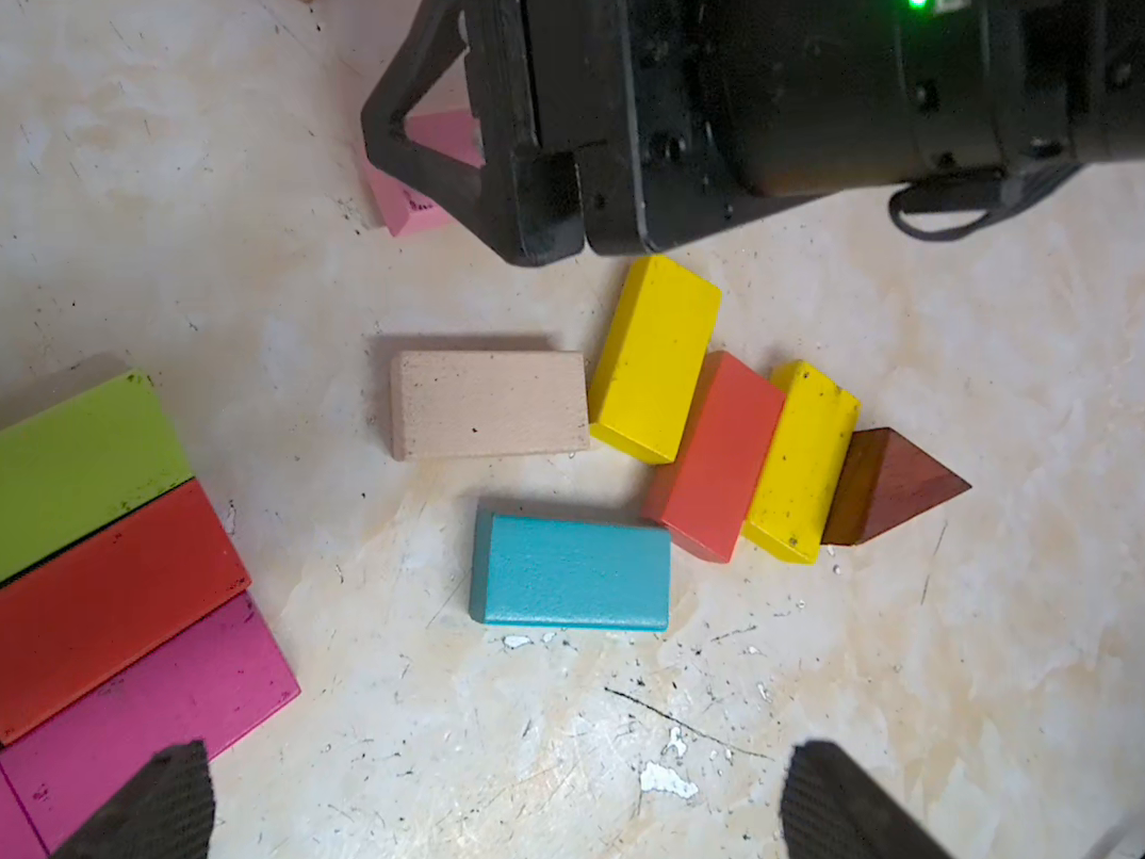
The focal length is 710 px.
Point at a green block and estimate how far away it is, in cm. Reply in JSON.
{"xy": [51, 479], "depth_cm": 16.9}
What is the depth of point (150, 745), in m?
0.168
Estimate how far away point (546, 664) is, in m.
0.220
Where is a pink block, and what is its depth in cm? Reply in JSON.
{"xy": [215, 683], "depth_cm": 17.4}
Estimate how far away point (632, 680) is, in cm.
22.9
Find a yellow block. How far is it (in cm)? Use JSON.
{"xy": [641, 394], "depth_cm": 23.0}
